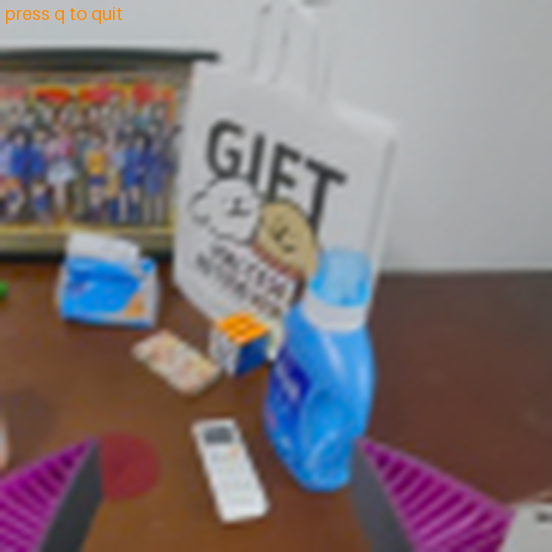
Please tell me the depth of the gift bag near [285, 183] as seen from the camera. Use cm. 62.4 centimeters
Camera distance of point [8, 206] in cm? 78.4 centimeters
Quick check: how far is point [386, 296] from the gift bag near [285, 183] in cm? 48.2 centimeters
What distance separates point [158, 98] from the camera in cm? 80.0 centimeters
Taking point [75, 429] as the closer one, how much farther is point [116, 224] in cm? 30.3 centimeters
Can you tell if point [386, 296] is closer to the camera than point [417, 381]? no
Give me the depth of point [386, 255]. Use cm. 111.7 centimeters
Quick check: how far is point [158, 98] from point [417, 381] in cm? 62.0 centimeters
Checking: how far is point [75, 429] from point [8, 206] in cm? 42.7 centimeters
